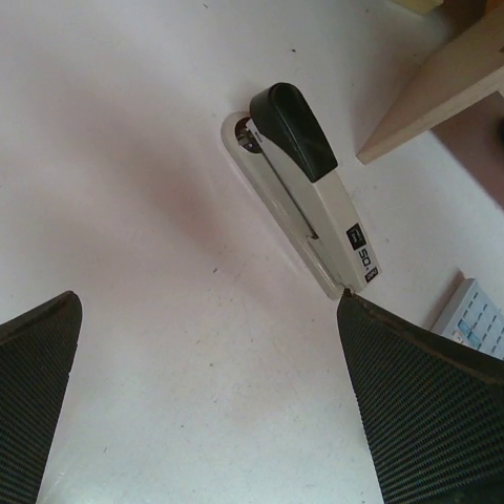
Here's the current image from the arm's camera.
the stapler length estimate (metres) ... 0.142
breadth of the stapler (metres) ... 0.053
